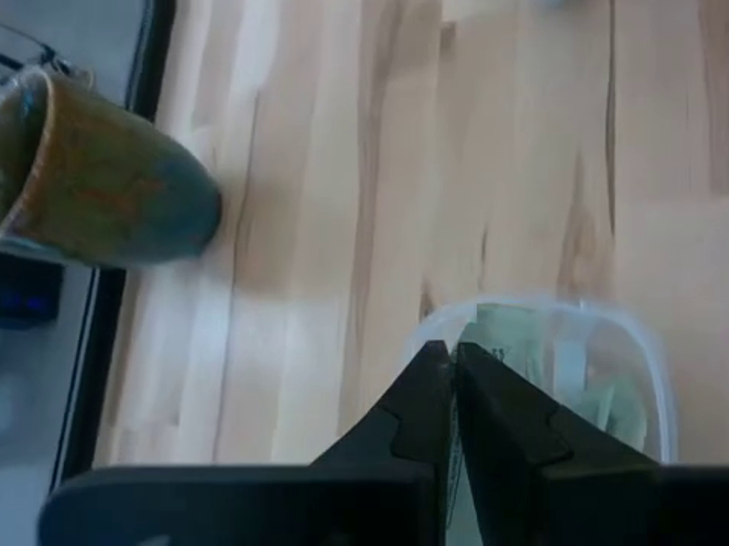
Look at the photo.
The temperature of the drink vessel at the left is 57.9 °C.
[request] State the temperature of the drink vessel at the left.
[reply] The temperature of the drink vessel at the left is 57.9 °C.
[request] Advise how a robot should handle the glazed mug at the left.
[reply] Grip it gently but firmly and keep it steady, since it looks like ceramic and could break if dropped.
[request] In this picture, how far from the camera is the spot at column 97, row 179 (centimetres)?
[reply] 26.1
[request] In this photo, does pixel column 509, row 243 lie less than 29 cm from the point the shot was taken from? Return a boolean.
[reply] True
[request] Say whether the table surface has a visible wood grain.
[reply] Yes, the table surface has a visible wood grain.
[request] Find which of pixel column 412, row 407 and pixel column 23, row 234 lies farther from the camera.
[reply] pixel column 23, row 234
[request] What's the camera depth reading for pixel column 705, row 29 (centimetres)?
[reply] 17.8
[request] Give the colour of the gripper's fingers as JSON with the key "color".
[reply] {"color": "black"}
